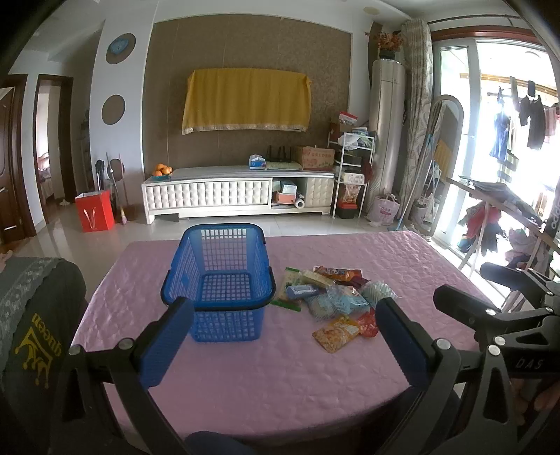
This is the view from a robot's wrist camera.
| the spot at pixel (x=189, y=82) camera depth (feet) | 4.4 |
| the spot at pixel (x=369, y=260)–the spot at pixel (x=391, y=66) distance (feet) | 6.3 |
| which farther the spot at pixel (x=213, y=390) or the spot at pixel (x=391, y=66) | spot at pixel (x=391, y=66) |
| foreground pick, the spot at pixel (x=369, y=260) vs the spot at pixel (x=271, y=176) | spot at pixel (x=369, y=260) |
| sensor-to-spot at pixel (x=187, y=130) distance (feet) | 5.1 |
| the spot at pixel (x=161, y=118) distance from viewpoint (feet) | 4.9 |
